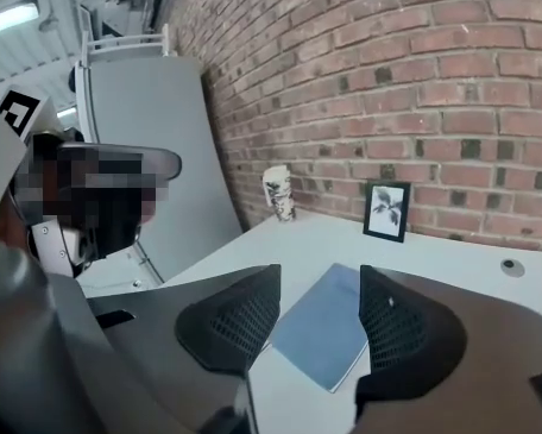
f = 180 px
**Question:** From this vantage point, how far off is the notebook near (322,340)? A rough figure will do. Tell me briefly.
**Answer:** It's roughly 25 centimetres from the lens.

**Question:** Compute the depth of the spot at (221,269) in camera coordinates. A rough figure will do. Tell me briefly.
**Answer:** The spot at (221,269) sits about 50 centimetres away.

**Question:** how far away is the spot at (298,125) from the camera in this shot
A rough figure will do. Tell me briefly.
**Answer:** Maybe 50 centimetres.

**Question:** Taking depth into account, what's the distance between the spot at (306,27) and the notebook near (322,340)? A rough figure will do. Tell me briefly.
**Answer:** They're about 69 centimetres apart.

